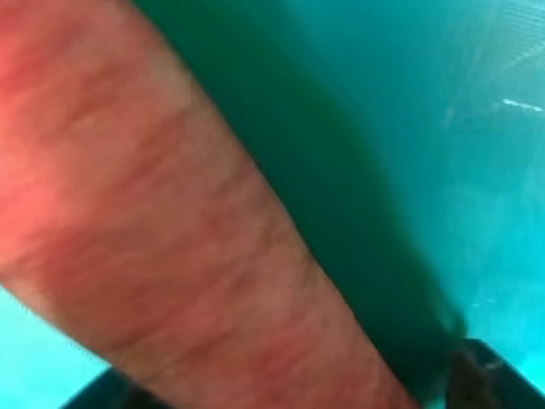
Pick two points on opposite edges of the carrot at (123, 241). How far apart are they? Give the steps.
True size ≈ 2.7 cm
Edge pixels: (50, 325), (226, 127)
Size in the image = √((226 − 50)² + (325 − 127)²) = 265 px
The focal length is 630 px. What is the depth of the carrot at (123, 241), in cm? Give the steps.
Distance = focal length × true size / size in the image = 630 × 2.7 / 265 = 6.4 cm
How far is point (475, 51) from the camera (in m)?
0.078
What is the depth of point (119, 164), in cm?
6.1
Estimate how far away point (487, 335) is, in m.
0.097
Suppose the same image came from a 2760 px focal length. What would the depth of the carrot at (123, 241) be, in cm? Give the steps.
Distance = focal length × true size / size in the image = 2760 × 2.7 / 265 = 28.1 cm
